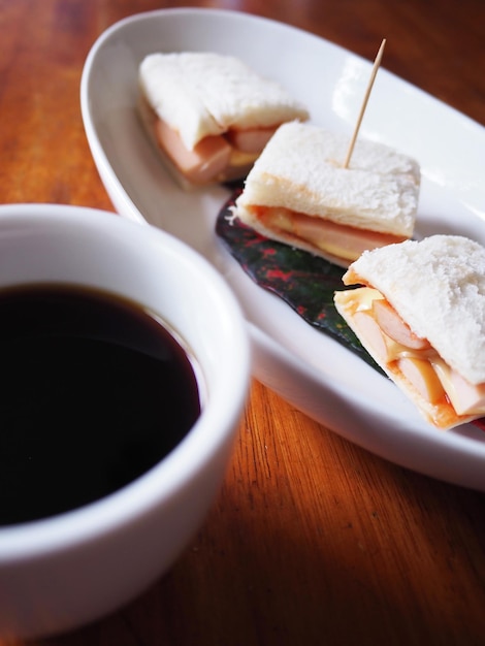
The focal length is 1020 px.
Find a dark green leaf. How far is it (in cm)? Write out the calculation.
Location: (290, 277)
Edge pixels: (220, 213), (379, 369)
Size in the image = √((379 - 220)² + (369 - 213)²) = 223 px
Real size ≈ 7.0 cm
Depth = focal length · real size / size in the image = 1020 · 7.0 / 223 = 32.0 cm
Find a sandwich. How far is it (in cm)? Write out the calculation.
Location: (330, 194)
Edge pixels: (244, 186), (417, 202)
Size in the image = √((417 - 244)² + (202 - 186)²) = 174 px
Real size ≈ 5.6 cm
Depth = focal length · real size / size in the image = 1020 · 5.6 / 174 = 32.8 cm
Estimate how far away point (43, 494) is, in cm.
21.3
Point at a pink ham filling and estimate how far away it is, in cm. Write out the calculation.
Location: (322, 231)
Edge pixels: (252, 211), (400, 241)
Size in the image = √((400 - 252)² + (241 - 211)²) = 151 px
Real size ≈ 4.9 cm
Depth = focal length · real size / size in the image = 1020 · 4.9 / 151 = 33.1 cm
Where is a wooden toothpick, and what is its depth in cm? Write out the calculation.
Location: (364, 102)
Edge pixels: (345, 167), (384, 38)
Size in the image = √((384 - 345)² + (167 - 38)²) = 135 px
Real size ≈ 4.2 cm
Depth = focal length · real size / size in the image = 1020 · 4.2 / 135 = 31.7 cm
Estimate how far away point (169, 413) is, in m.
0.23
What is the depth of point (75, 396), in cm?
22.7
